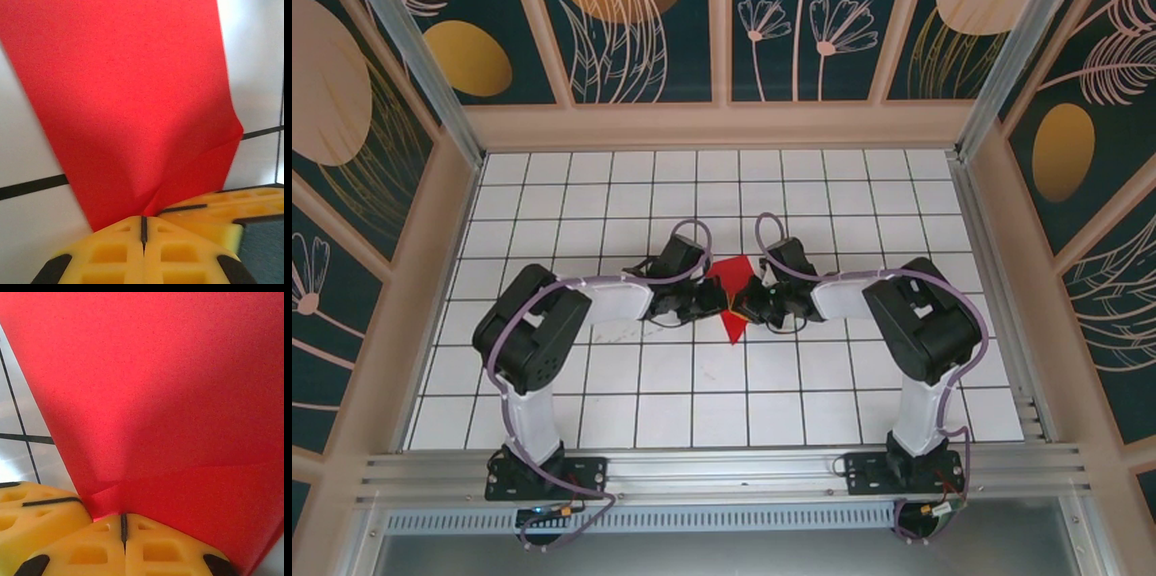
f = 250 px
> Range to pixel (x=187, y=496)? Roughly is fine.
71 millimeters
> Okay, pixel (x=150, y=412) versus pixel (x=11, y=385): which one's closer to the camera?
pixel (x=150, y=412)
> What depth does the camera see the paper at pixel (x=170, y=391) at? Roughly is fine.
65 millimeters
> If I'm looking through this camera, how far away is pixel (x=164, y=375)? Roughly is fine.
65 millimeters
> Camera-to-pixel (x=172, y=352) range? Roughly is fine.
61 millimeters
